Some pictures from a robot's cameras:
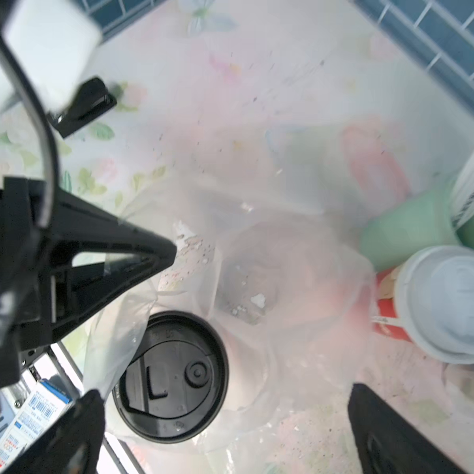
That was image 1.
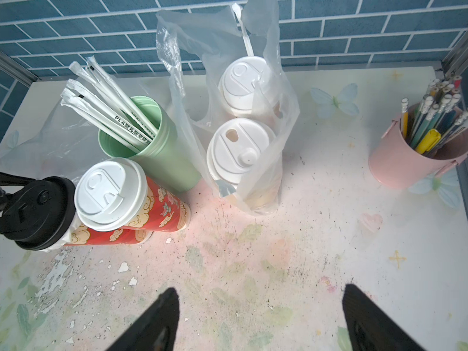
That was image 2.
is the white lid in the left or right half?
Left
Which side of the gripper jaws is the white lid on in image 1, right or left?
Right
